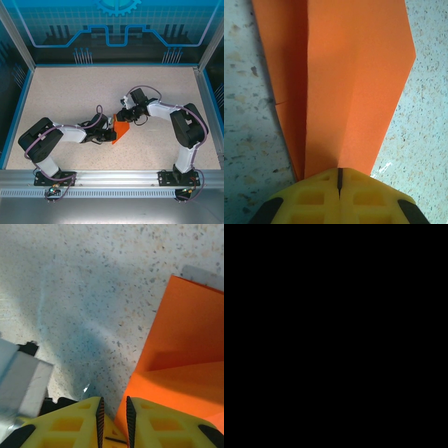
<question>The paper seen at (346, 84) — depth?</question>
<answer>8.8 centimetres, roughly.</answer>
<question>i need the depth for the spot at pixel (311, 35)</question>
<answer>The camera is 7.3 centimetres from the spot at pixel (311, 35).</answer>
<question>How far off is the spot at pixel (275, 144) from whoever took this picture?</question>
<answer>I'd say 7.4 centimetres.</answer>
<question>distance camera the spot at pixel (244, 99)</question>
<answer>6.5 centimetres from the camera.</answer>
